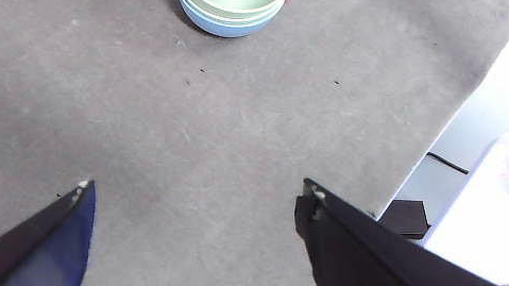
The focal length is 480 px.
By how much should the gripper move forward to bring its tips level with the blue bowl near 219,29?
Roughly 44.6 cm
In the left-right direction, how far is the blue bowl near 219,29 from the fingers?
Right 2.5 cm
